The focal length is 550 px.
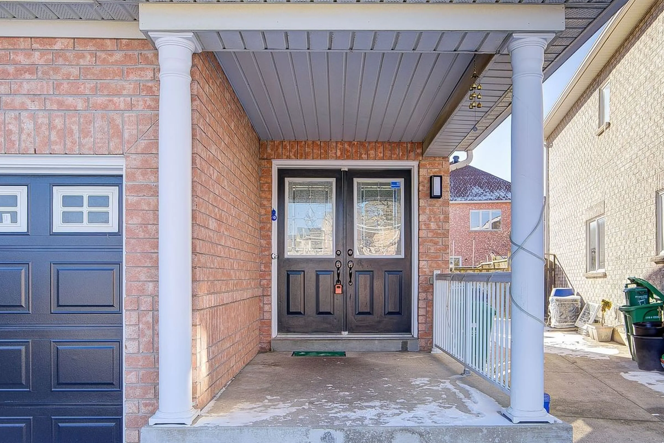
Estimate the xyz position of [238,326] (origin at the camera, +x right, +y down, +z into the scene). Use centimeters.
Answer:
(-78, 88, 460)

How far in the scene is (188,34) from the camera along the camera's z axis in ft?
10.0

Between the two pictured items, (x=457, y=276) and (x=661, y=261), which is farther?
(x=661, y=261)

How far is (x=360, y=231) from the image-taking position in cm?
602

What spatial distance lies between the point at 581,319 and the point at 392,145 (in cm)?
655

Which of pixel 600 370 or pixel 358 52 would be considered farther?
pixel 600 370

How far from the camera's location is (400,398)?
11.4 ft

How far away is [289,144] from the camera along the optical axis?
5.96m

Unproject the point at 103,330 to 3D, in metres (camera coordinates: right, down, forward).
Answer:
(-1.38, 0.66, 3.35)

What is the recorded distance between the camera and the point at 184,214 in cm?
305

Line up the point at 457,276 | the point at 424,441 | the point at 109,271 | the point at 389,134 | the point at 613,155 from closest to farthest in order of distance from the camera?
the point at 424,441
the point at 109,271
the point at 457,276
the point at 389,134
the point at 613,155

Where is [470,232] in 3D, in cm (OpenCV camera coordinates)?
(622, 49, 2441)

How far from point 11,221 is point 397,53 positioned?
264 cm

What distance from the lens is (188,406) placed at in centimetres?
296

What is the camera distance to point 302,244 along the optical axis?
6.02 meters

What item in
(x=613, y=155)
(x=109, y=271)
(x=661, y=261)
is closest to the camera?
(x=109, y=271)

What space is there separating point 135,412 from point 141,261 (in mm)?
877

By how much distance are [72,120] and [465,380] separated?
3157mm

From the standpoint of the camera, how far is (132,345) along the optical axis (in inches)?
127

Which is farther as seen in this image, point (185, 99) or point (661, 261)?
point (661, 261)

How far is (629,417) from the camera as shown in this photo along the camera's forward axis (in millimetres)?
4440

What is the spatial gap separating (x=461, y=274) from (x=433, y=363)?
99cm

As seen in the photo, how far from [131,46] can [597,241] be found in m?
9.45
